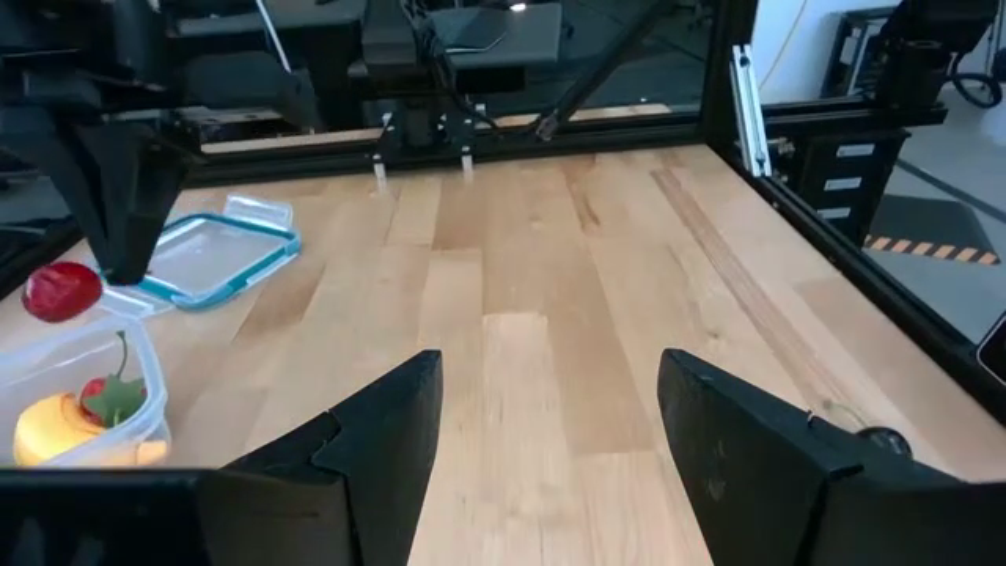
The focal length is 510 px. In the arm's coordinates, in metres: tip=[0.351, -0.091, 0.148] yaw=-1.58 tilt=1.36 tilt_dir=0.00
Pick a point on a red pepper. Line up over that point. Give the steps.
Red pepper: pixel (60, 293)
Spot straight below the gripper: below the picture
Error right in the picture ≈ -0.203 m
Error up in the picture ≈ 0.096 m
Picture right, in the arm's axes = (cos(yaw), sin(yaw)) = (cos(-1.58), sin(-1.58)) = (-0.009, -1.000)
Picture up, in the arm's axes = (-sin(yaw), cos(yaw)) = (1.000, -0.009)
Move = error right × picture right + error up × picture up = -0.203 × (-0.009, -1.000) + 0.096 × (1.000, -0.009) = (0.098, 0.202) m
New position = tip + move = (0.351, -0.091) + (0.098, 0.202) = (0.449, 0.111) m
Length of the move = √(0.098² + 0.202²) = 0.225 m
Lined up before the move (within 0.02 m)? 0.225 ≥ 0.02, so no
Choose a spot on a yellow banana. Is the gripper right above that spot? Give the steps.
Yellow banana: pixel (54, 430)
Spot straight below the gripper: below the picture
Error right in the picture ≈ -0.261 m
Error up in the picture ≈ 0.105 m
Picture right, in the arm's axes = (cos(yaw), sin(yaw)) = (cos(-1.58), sin(-1.58)) = (-0.009, -1.000)
Picture up, in the arm's axes = (-sin(yaw), cos(yaw)) = (1.000, -0.009)
Move = error right × picture right + error up × picture up = -0.261 × (-0.009, -1.000) + 0.105 × (1.000, -0.009) = (0.107, 0.260) m
New position = tip + move = (0.351, -0.091) + (0.107, 0.260) = (0.458, 0.169) m
Length of the move = √(0.107² + 0.260²) = 0.281 m
Lined up (within 0.02 m)? 0.281 ≥ 0.02, so no
